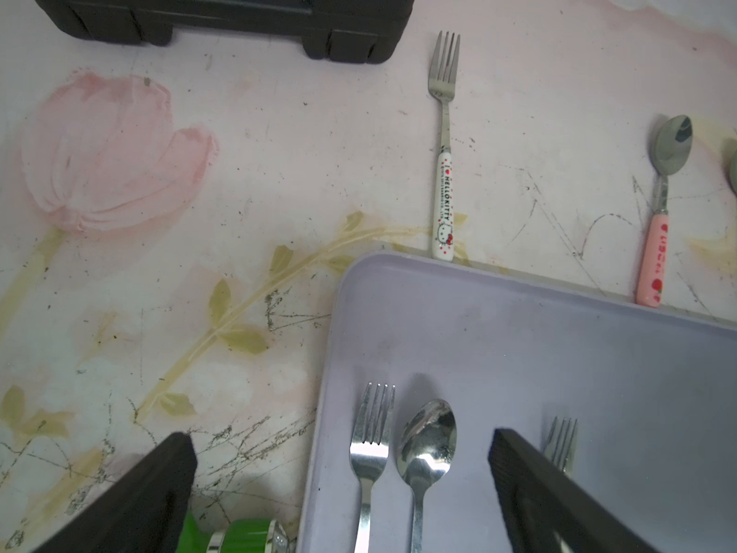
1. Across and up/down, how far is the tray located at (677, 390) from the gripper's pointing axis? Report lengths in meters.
right by 0.258 metres / down by 0.096 metres
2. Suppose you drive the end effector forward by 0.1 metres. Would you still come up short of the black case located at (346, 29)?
yes
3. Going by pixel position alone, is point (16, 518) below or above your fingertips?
below
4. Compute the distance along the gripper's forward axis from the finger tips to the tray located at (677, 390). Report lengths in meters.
0.114 metres
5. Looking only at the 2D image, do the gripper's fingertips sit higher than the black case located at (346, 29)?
no
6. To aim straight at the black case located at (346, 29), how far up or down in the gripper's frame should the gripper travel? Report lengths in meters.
up by 0.130 metres
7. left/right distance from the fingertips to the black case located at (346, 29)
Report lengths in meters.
right by 0.002 metres
